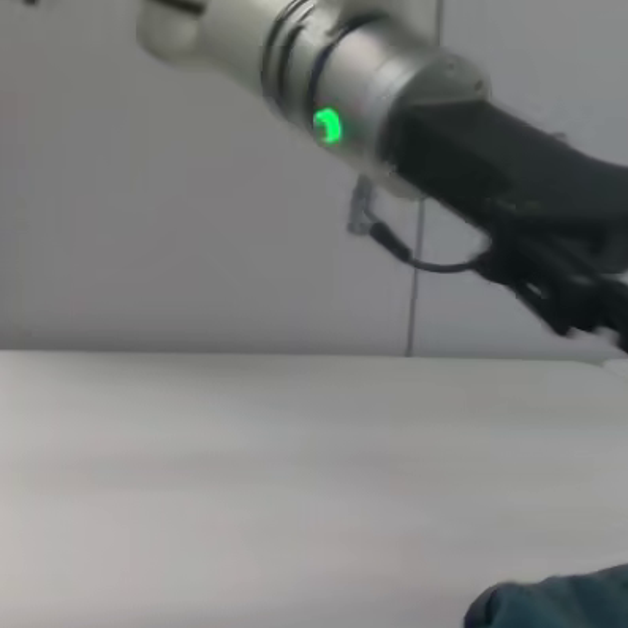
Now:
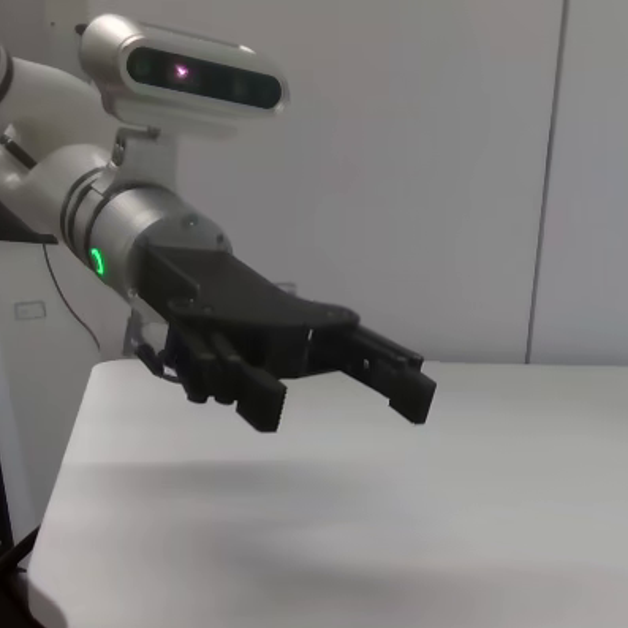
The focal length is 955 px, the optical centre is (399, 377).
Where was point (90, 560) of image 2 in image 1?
out of view
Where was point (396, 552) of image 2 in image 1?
[261, 537]
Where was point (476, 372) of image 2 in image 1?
[357, 364]
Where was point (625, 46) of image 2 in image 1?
[497, 53]
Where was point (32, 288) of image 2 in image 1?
out of view
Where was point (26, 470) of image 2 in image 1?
out of view
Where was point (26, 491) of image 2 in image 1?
out of view
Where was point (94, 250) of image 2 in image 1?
moved
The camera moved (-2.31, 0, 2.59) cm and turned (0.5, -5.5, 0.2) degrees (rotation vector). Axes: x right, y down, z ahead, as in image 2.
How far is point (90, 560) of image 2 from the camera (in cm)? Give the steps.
In image 1: out of view, so can't triangulate
Estimated depth ≈ 47.6 cm
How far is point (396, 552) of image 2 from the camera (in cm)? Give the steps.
In image 1: (261, 537)
Lens distortion: small
Without the rotation = (261, 537) rotated by (-0.5, 5.5, -0.2) degrees = (354, 544)
Disparity in x = 354 - 396 = -42 px
Pixels from centre = 354 - 399 = -45 px
Depth = (focal length · move right - pixels from centre · move ahead) / disparity = (955 · (-2.31) - (-45) · 2.59) / (-42) = (-2206.05 - (-116.55)) / (-42) = -2089.5 / (-42) = 49.8 cm
